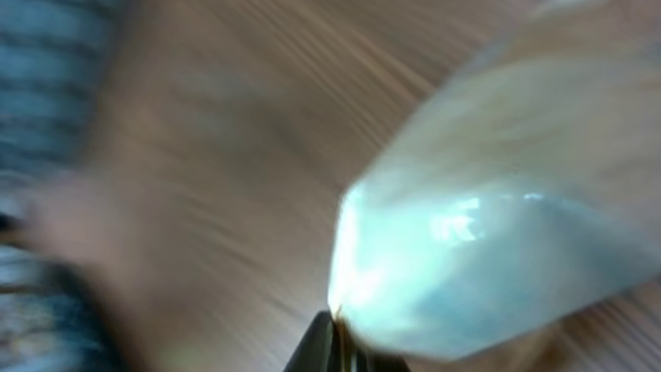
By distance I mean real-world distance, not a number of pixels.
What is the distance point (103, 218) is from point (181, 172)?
6.03 inches

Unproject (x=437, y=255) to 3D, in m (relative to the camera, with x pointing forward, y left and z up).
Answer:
(0.221, -0.056, -0.036)

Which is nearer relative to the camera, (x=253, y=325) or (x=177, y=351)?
(x=253, y=325)

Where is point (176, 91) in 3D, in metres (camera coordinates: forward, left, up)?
(0.350, 0.125, 0.077)

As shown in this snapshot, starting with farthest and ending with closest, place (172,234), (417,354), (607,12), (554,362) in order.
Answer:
(172,234), (417,354), (554,362), (607,12)

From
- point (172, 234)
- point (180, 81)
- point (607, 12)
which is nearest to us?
point (607, 12)

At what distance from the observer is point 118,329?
1.429 ft

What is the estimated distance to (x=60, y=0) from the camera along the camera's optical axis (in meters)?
0.291

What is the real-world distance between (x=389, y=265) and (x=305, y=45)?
0.141 m

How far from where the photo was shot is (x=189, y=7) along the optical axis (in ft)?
1.081

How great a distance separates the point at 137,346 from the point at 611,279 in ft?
1.360

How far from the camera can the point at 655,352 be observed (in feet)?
0.541

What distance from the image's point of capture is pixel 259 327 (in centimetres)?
31.4

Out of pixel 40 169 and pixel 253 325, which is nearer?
pixel 253 325

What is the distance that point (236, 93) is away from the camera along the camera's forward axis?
0.304 metres

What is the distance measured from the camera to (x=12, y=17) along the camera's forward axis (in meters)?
0.279

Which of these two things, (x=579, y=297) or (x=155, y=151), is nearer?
(x=579, y=297)

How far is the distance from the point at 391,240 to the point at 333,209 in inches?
1.67

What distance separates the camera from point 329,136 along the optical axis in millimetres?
257

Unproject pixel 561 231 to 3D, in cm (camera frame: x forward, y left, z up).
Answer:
(18.0, -10.0, -2.0)

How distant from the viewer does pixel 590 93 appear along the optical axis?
16.9 cm

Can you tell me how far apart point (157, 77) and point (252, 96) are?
4.75 inches

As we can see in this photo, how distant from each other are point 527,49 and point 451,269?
0.111 meters
